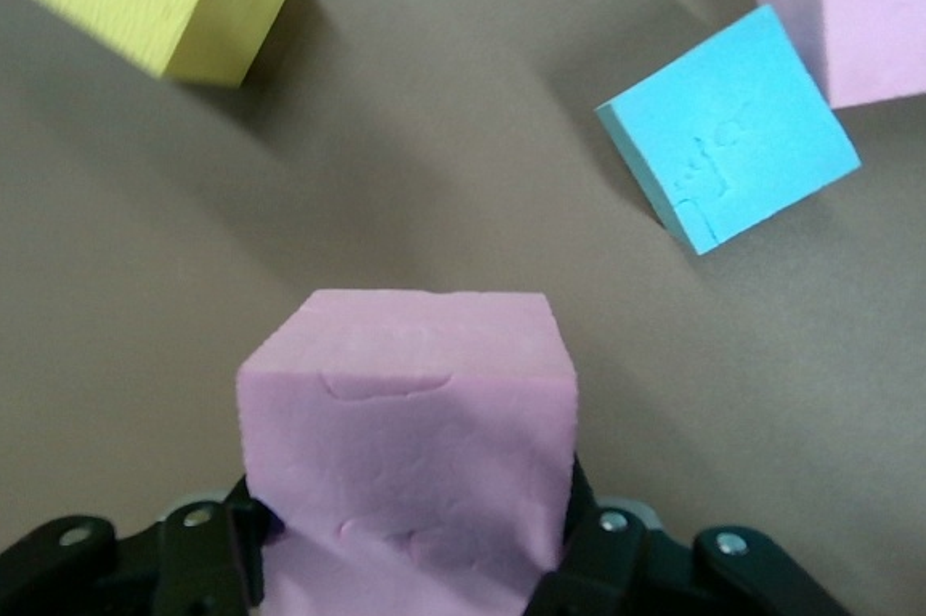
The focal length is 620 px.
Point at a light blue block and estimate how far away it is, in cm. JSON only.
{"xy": [731, 133], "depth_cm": 20.6}
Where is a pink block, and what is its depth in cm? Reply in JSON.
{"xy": [410, 414], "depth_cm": 11.3}
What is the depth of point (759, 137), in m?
0.205
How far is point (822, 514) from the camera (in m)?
0.285
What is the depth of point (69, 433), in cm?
32.6
